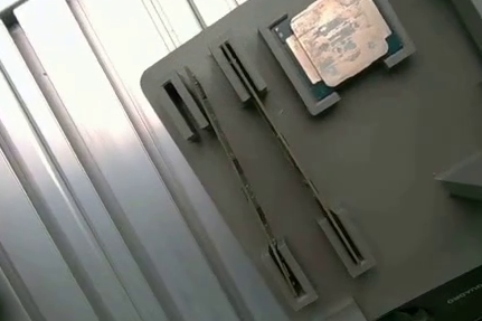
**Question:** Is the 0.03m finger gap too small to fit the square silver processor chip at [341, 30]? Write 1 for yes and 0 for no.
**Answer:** 1

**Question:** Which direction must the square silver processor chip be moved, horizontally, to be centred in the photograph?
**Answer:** left

